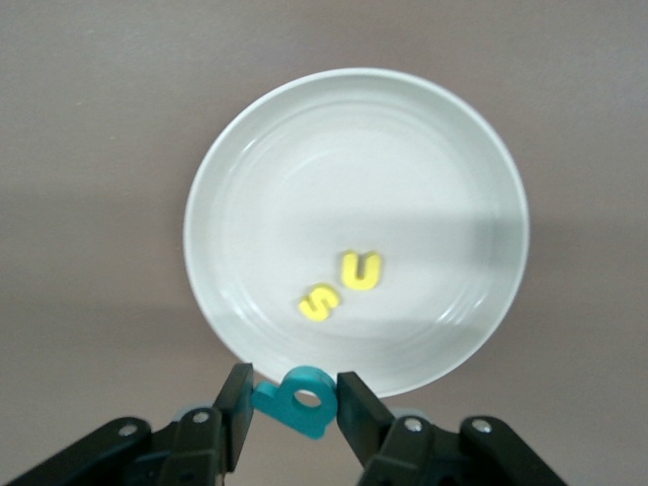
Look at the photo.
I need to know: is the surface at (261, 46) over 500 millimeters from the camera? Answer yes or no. No
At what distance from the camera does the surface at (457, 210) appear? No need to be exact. 238 millimeters
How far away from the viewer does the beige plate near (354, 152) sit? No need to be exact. 231 millimeters
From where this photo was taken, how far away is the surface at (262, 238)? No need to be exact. 245 millimeters
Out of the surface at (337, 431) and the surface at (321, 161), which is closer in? The surface at (321, 161)
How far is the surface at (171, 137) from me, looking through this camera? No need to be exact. 236 millimeters
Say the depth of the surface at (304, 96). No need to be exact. 211 millimeters
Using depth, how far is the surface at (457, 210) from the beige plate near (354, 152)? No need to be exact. 71 millimeters
